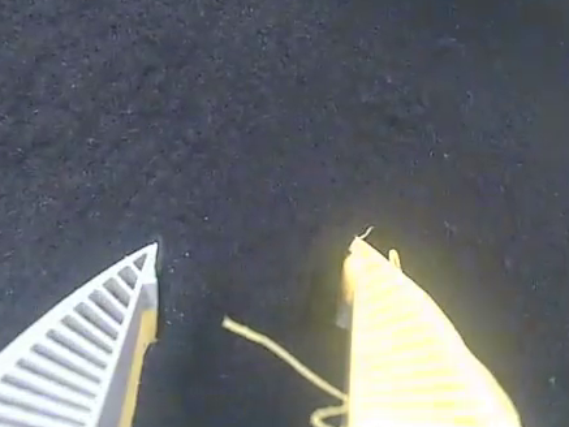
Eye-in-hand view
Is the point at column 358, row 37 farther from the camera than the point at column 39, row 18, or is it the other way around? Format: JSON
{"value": "point at column 358, row 37"}
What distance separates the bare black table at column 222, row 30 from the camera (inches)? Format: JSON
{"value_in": 8.1}
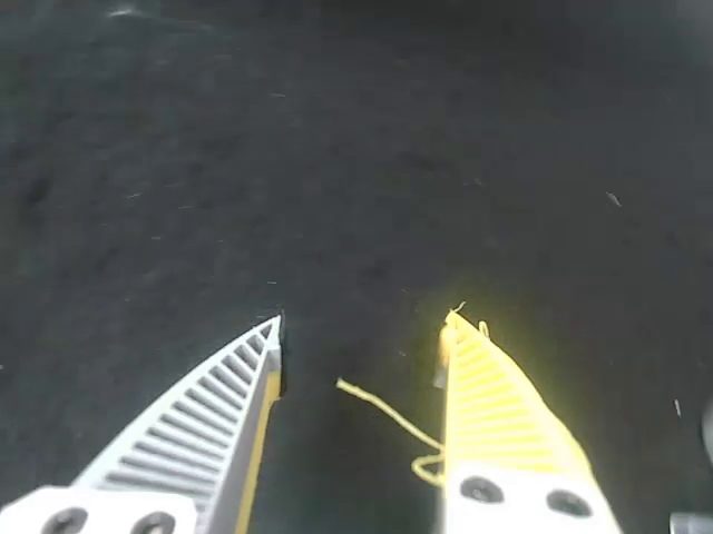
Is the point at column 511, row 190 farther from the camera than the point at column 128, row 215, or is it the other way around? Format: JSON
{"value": "point at column 511, row 190"}
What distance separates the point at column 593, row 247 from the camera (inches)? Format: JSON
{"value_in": 8.6}
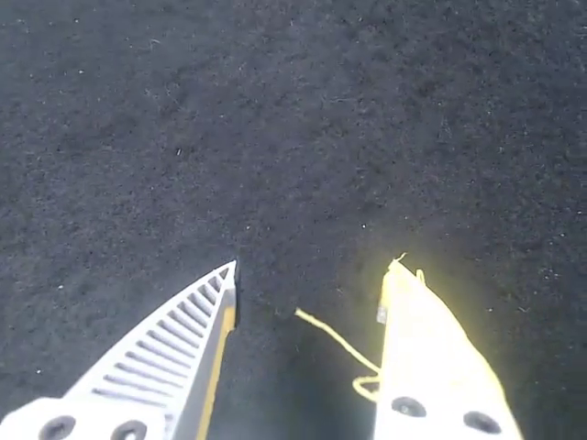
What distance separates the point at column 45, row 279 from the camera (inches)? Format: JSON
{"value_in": 6.3}
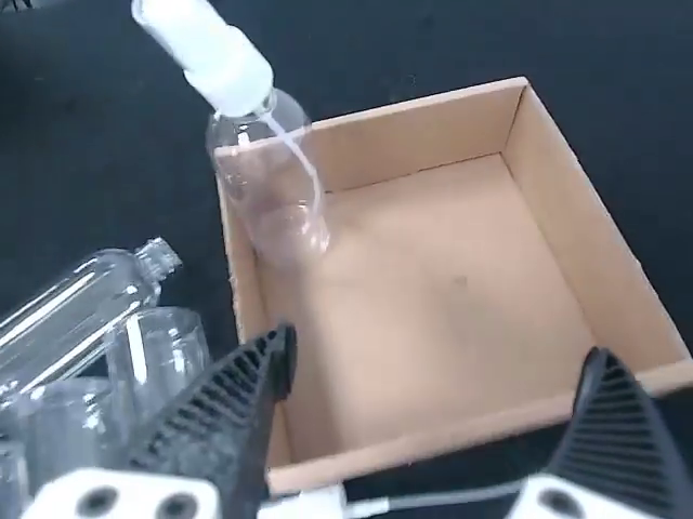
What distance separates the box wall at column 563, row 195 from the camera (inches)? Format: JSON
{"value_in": 8.9}
